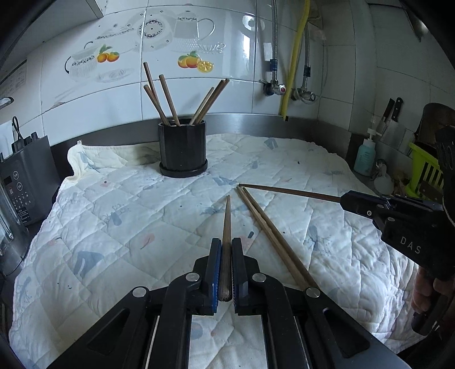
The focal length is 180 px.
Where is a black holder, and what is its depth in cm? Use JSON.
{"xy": [182, 145], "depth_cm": 33.1}
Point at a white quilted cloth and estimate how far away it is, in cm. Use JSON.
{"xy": [122, 226], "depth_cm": 22.5}
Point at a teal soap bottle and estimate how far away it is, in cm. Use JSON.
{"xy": [367, 153], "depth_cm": 42.8}
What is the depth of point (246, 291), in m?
0.073
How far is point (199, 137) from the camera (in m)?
0.340
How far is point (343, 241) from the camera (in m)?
0.211
